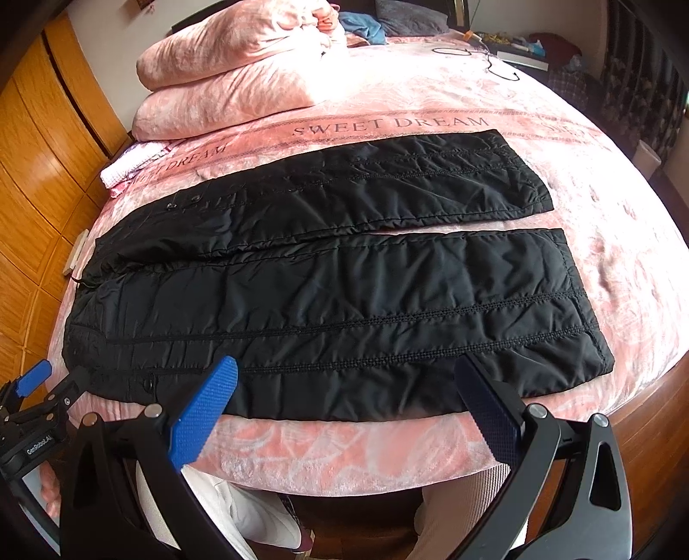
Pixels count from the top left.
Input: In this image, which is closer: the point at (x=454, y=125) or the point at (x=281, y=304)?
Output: The point at (x=281, y=304).
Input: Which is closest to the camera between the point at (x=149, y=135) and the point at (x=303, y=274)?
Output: The point at (x=303, y=274).
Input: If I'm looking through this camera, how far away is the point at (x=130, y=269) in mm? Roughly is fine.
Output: 343 millimeters.
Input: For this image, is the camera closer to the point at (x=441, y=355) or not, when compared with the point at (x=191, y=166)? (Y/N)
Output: Y.
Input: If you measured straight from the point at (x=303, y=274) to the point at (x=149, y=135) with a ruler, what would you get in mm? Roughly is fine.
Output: 786 millimeters.
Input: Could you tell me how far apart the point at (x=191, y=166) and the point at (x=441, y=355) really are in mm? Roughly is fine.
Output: 647 millimeters.
